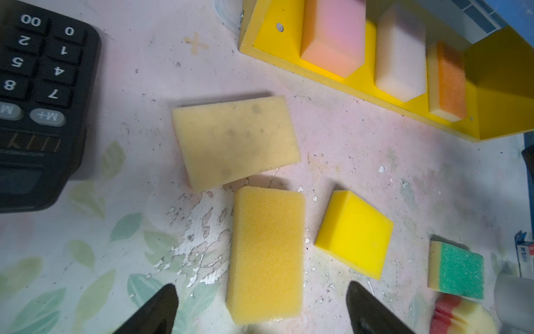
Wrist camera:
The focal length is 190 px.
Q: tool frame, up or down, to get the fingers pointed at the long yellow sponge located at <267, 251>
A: down
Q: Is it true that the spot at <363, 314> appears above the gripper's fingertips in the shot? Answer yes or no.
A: No.
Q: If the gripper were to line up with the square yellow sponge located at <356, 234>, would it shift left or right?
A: right
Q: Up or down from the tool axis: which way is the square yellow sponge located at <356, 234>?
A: down
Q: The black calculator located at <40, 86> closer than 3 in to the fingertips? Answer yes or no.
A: No.
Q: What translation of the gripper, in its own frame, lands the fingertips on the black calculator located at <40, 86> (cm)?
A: left 14.8 / up 8.5 / forward 8.3
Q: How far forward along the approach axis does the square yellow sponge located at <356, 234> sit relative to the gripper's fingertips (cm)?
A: 10.6
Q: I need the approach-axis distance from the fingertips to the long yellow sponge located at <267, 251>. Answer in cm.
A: 6.7
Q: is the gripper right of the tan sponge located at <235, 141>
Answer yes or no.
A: Yes.
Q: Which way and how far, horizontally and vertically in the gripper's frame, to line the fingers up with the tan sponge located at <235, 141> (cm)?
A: left 2.1 / up 4.0
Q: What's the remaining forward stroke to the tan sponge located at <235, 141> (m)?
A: 0.113
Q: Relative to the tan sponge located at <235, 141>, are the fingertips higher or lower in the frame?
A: Lower.
